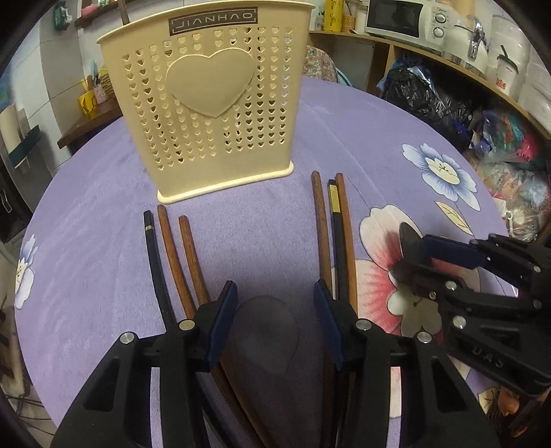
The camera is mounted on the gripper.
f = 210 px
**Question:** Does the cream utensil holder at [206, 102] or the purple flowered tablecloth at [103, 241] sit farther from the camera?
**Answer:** purple flowered tablecloth

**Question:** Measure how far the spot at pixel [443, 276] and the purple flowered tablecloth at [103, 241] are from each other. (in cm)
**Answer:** 25.9

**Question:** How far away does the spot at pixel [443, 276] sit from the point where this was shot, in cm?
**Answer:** 9.3

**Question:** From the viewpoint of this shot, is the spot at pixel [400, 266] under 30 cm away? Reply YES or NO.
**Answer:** YES

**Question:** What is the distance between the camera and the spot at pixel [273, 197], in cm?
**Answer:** 17.7

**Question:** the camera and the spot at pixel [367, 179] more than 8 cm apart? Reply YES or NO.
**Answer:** YES

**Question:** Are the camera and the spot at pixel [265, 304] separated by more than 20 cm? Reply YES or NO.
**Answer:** NO

